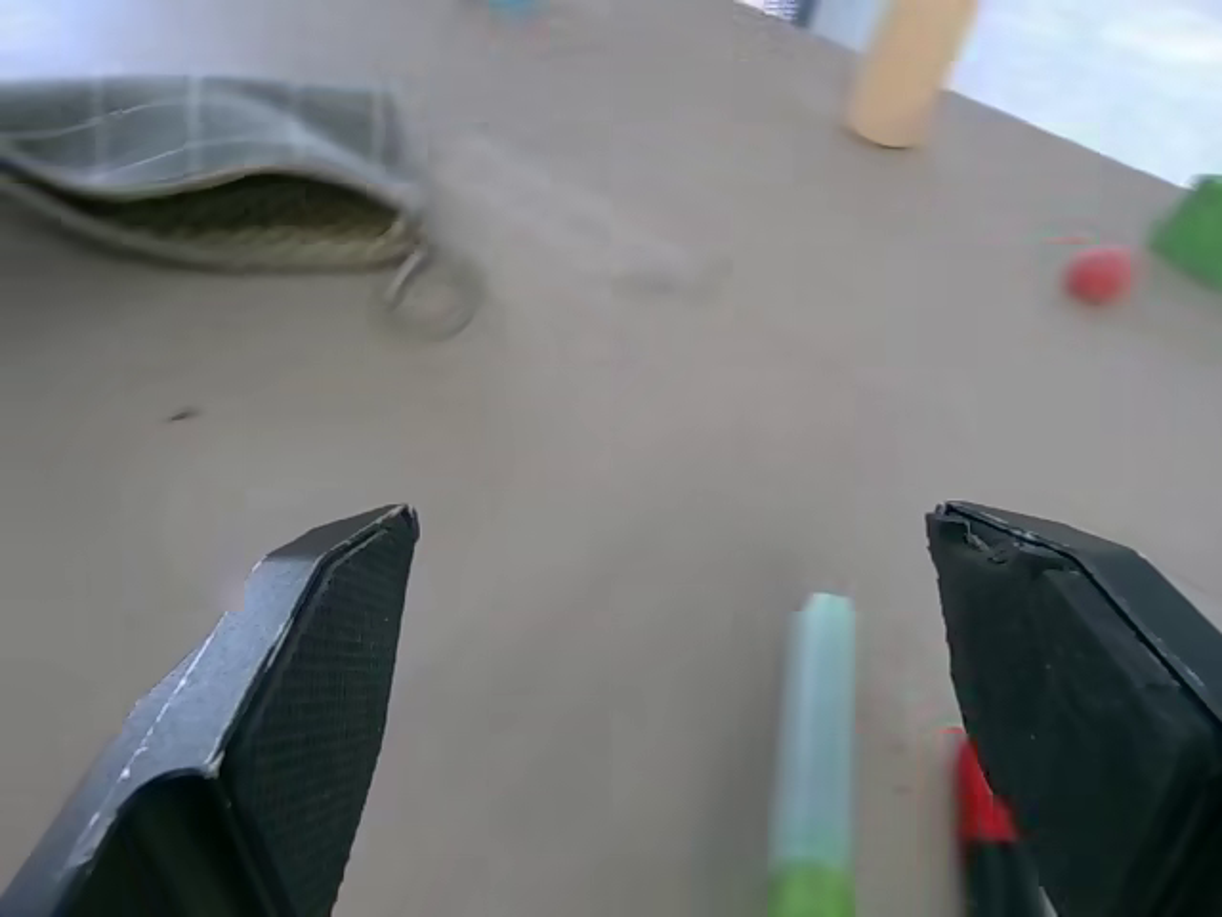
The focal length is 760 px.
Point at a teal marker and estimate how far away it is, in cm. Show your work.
Pixel: (820, 747)
Edge pixels: (778, 754), (852, 754)
Apparent size = 852 − 778 = 74 px
Real size ≈ 2.0 cm
Distance = focal length × real size ÷ apparent size = 760 × 2.0 ÷ 74 = 20.5 cm
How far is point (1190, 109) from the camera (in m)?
0.762
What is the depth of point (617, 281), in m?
0.382
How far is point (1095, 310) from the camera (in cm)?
44.5
